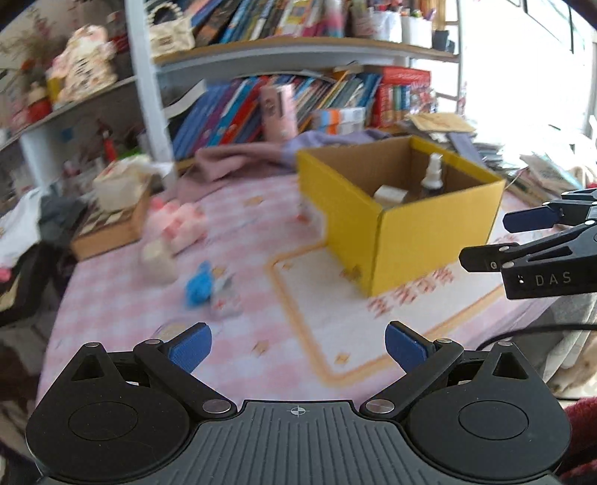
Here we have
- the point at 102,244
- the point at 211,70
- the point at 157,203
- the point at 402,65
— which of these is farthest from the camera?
the point at 402,65

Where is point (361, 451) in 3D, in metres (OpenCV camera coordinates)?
(0.012, 0.039, 0.045)

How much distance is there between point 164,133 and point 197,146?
0.418 ft

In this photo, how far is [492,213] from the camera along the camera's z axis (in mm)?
338

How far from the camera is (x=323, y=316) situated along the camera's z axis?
12.23 inches

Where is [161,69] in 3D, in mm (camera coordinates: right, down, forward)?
(-361, -493, 538)

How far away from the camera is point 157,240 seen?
362mm

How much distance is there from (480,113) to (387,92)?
0.674m

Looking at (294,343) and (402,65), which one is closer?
(294,343)

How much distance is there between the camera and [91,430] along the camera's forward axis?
0.041 meters

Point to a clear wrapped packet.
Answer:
(224,298)

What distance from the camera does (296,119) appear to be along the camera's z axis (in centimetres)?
71.4

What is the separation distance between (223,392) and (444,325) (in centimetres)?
25.0

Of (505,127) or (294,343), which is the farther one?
(505,127)

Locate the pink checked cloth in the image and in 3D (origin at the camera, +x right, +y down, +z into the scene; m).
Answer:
[123, 298], at (-0.259, 0.060, 0.348)

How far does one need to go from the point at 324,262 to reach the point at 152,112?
517 mm

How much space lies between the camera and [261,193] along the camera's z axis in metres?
0.562

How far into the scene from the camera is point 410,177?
1.669ft

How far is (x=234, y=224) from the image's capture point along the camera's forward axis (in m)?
0.475
